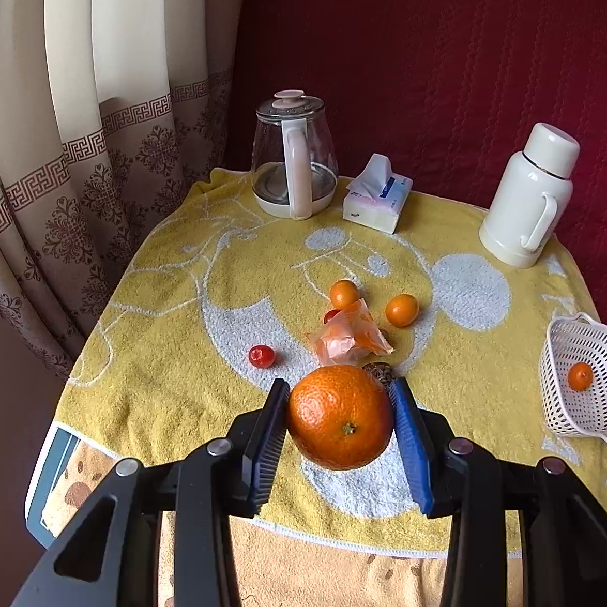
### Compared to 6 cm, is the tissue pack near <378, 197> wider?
Yes

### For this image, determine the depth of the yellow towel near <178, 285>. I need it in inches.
Somewhere near 16.3 in.

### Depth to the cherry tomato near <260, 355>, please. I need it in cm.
I'd say 33.5 cm.

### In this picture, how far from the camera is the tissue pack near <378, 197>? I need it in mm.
That's 497 mm.

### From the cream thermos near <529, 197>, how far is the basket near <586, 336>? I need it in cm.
Estimated: 22.4 cm.

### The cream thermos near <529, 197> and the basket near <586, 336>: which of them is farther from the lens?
That would be the cream thermos.

